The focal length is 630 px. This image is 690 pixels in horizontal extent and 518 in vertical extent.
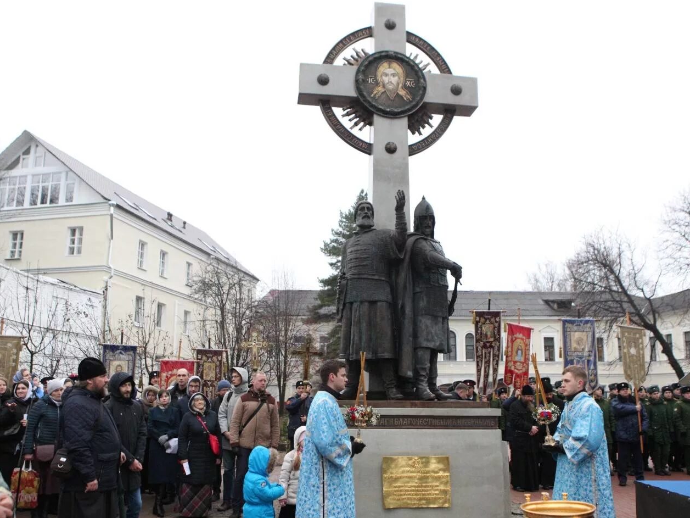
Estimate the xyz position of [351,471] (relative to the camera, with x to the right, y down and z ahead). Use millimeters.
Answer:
(51, 1655, 4881)

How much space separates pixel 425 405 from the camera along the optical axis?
6.63 m

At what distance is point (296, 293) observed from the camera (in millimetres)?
34911

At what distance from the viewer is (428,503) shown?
625 cm

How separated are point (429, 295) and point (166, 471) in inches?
201

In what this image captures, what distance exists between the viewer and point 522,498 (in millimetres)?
11027

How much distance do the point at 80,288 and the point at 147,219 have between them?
1122cm

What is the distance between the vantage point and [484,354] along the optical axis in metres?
15.8

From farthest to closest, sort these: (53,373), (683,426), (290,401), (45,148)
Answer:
(45,148) > (53,373) > (683,426) > (290,401)

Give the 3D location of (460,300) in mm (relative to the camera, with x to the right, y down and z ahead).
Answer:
(8577, 3058, 46734)

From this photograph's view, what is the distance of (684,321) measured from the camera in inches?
1829

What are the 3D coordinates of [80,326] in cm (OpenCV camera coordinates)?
(-1049, 269, 2489)

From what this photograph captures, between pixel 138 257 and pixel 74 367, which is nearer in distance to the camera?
pixel 74 367

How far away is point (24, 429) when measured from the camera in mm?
8821

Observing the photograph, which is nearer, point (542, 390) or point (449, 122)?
point (542, 390)

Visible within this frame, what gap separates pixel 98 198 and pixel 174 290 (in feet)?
25.9

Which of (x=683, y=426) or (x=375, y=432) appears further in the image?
(x=683, y=426)

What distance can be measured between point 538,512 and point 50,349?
883 inches

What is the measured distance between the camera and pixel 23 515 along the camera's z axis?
9253 millimetres

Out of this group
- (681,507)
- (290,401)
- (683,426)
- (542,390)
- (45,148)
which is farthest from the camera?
(45,148)

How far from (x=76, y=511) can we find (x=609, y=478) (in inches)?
180

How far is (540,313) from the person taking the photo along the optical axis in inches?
1840

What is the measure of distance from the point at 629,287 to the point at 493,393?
852 inches
